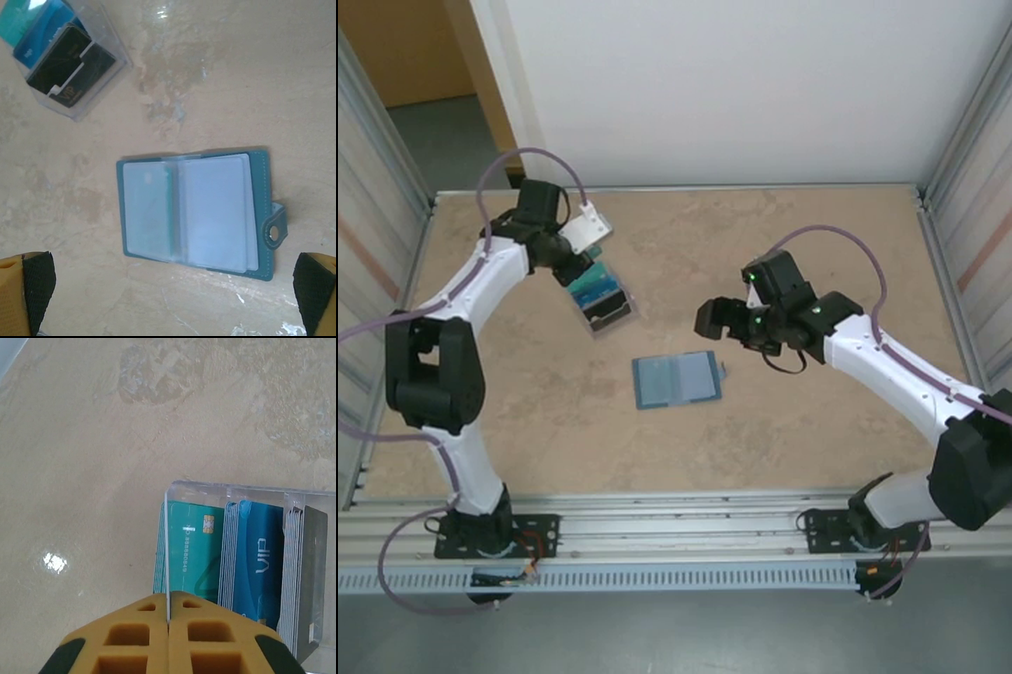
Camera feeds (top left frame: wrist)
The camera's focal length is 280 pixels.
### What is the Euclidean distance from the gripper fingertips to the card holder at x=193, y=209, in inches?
6.2 inches

